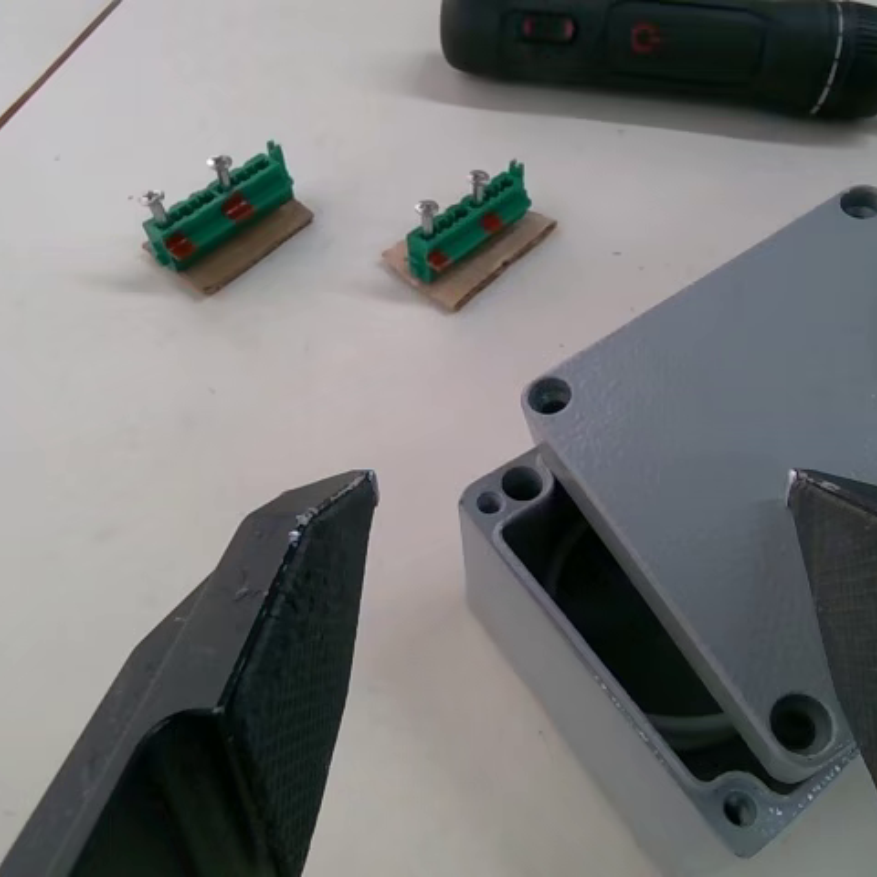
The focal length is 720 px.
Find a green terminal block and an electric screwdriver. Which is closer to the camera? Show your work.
Green terminal block: pixel (466, 227), depth ≈ 20.9 cm
Electric screwdriver: pixel (792, 55), depth ≈ 24.5 cm
Depths: 20.9 < 24.5
Closer to the camera: green terminal block
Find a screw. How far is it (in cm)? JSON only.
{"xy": [218, 163], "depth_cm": 20.0}
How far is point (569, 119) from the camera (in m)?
0.266
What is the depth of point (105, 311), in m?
0.200
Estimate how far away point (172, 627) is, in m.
0.064
